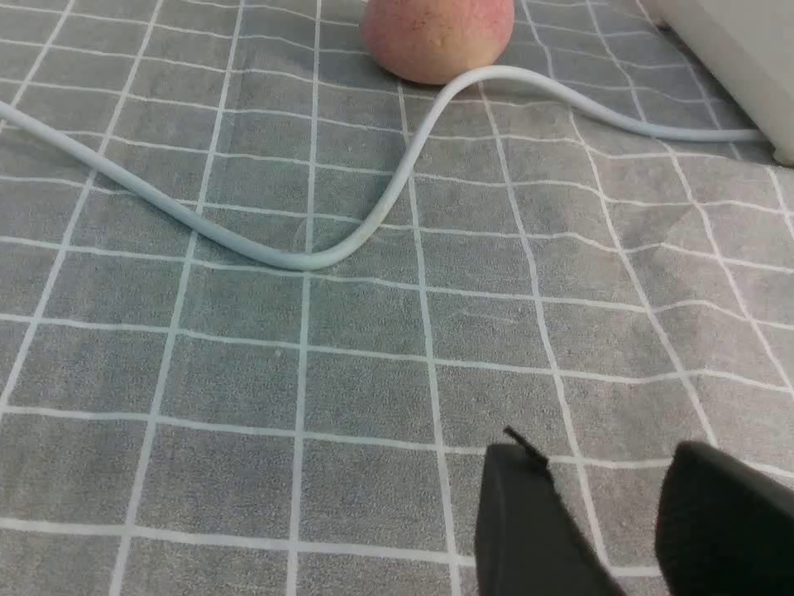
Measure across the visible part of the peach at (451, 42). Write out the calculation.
Real size ≈ 7.6 cm
Opposite edges: (364, 42), (508, 42)
Size in the image = 508 - 364 = 144 px
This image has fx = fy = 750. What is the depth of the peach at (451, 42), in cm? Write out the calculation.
Distance from the camera = focal length × real size / size in the image = 750 × 7.6 / 144 = 39.6 cm
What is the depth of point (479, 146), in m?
0.39
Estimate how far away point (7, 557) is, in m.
0.20
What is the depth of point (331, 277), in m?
0.30
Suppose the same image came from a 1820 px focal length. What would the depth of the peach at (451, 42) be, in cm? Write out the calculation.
Distance from the camera = focal length × real size / size in the image = 1820 × 7.6 / 144 = 96.1 cm
